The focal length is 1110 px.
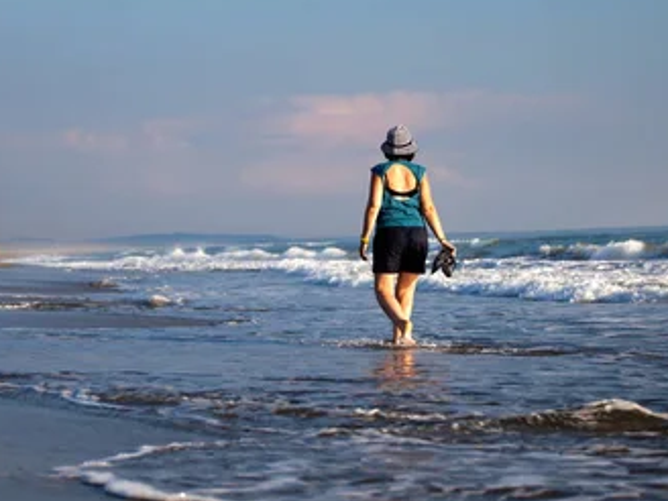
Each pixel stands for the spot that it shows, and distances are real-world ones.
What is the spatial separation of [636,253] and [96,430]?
2746 cm

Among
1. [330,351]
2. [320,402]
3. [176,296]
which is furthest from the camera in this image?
[176,296]

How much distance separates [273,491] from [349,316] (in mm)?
9549

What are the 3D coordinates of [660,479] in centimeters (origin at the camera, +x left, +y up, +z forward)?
(-116, -82, 397)

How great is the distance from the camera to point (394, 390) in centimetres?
634

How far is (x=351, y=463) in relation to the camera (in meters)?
4.24

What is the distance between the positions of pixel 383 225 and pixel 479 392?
3466mm

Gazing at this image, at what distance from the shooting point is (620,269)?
864 inches

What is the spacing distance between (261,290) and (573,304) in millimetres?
7833

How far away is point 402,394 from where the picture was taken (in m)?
6.17

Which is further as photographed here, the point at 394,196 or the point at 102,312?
the point at 102,312

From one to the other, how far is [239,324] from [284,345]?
2667 mm

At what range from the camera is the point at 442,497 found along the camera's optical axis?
3620mm

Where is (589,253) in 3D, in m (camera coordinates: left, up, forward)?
(-7.37, -0.09, 32.09)

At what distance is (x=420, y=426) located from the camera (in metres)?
5.13

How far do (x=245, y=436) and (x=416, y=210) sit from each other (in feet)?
16.5

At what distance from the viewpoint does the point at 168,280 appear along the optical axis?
1089 inches

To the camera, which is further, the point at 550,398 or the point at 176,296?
the point at 176,296

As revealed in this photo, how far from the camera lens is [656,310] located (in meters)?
13.1

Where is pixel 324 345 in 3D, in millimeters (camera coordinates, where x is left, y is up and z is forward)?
(79, -807, 9427)

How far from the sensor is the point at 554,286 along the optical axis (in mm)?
16819

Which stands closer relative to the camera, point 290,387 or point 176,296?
point 290,387

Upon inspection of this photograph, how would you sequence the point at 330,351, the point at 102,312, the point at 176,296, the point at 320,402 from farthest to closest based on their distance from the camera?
the point at 176,296, the point at 102,312, the point at 330,351, the point at 320,402
